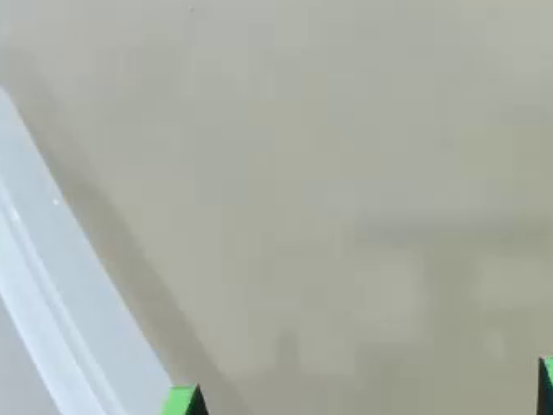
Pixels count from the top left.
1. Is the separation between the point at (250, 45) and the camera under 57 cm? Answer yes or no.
Yes.
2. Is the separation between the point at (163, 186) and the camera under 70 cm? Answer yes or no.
Yes.
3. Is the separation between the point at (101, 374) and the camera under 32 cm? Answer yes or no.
Yes.
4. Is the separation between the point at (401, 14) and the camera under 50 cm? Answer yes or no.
Yes.
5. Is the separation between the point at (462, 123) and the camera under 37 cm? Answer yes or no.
Yes.
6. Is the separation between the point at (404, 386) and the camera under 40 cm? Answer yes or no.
Yes.
